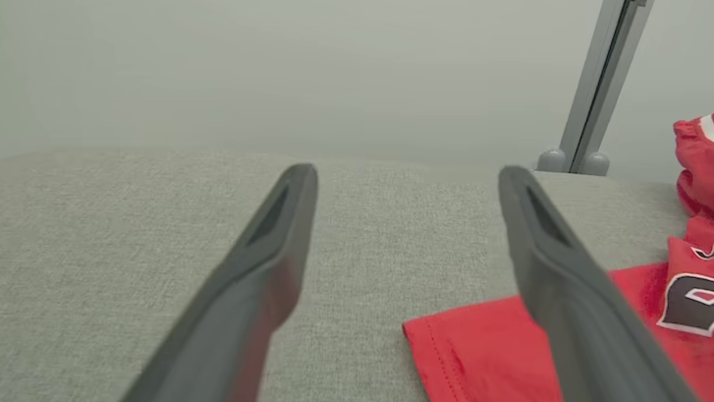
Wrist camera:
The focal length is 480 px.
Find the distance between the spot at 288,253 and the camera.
3.3 inches, roughly.
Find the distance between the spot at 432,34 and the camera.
25.2 inches, roughly.
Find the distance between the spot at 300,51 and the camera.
26.7 inches, roughly.
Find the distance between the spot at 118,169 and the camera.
16.3 inches, roughly.
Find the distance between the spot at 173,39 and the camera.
27.2 inches, roughly.
